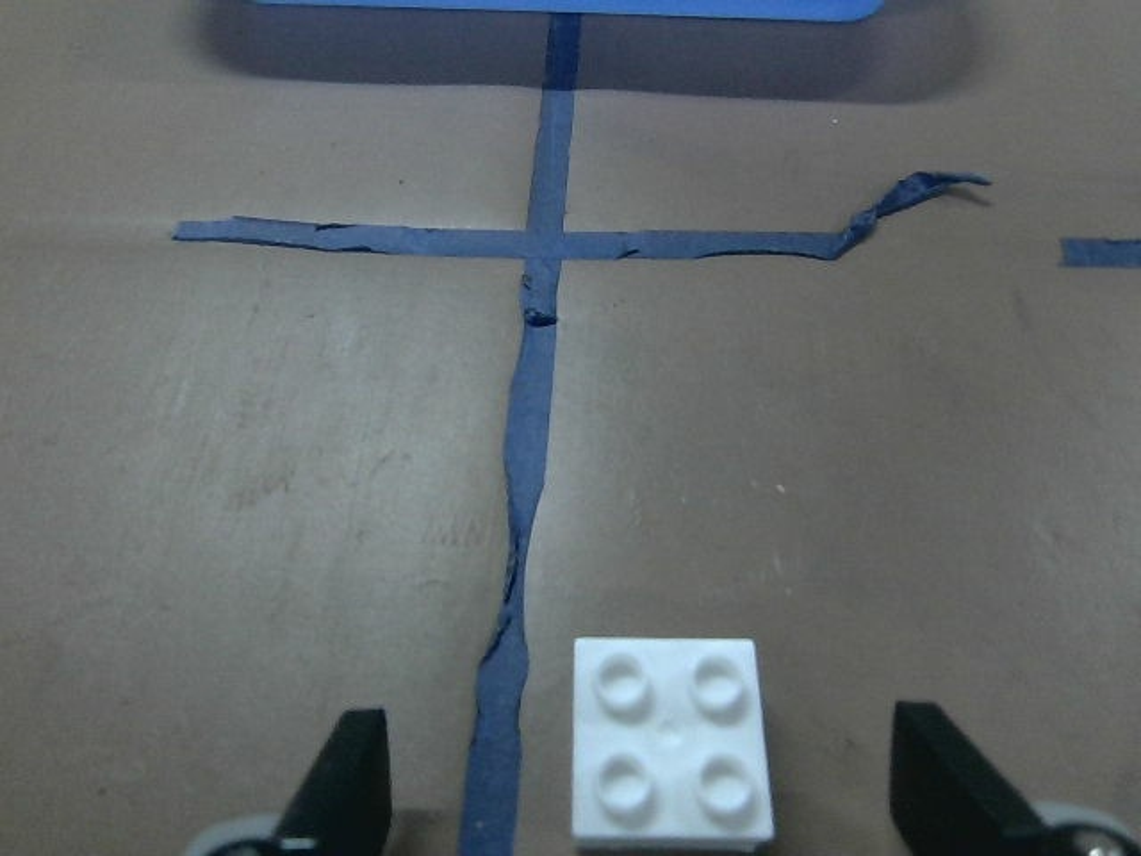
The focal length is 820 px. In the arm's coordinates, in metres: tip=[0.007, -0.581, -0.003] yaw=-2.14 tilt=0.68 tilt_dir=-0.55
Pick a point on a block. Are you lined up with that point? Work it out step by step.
Block: pixel (671, 762)
Going straight down, the gripper lands at: (636, 731)
Offset right in the image ≈ 0.005 m
Offset up in the image ≈ -0.011 m
Image right, in the arm's axes = (cos(yaw), sin(yaw)) = (cos(-2.14), sin(-2.14)) = (-0.539, -0.842)
Image up, in the arm's axes = (-sin(yaw), cos(yaw)) = (0.842, -0.539)
Move = offset right × image right + offset up × image up = 0.005 × (-0.539, -0.842) + (-0.011) × (0.842, -0.539) = (-0.012, 0.002) m
Target = tip + move = (0.007, -0.581) + (-0.012, 0.002) = (-0.005, -0.579) m
Distance to move = √((-0.012)² + 0.002²) = 0.012 m
Lined up (within 0.02 m)? 0.012 < 0.02, so yes
